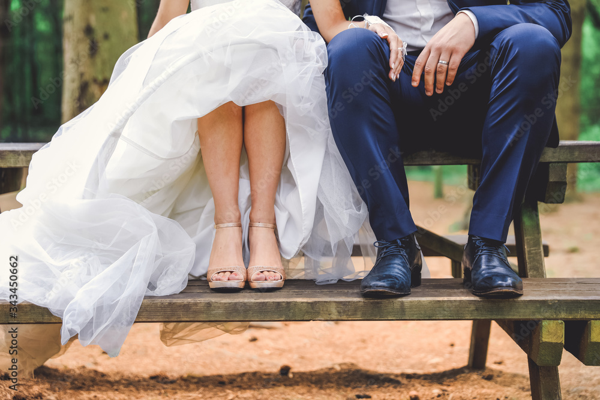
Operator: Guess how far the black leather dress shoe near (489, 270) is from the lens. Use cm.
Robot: 131.7
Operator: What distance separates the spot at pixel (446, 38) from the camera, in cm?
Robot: 142.3
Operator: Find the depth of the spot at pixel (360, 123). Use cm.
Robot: 138.7
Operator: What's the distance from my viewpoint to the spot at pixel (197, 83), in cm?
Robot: 140.3
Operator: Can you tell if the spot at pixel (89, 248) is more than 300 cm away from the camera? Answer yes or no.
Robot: No.
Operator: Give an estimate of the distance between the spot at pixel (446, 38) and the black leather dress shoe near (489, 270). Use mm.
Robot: 494
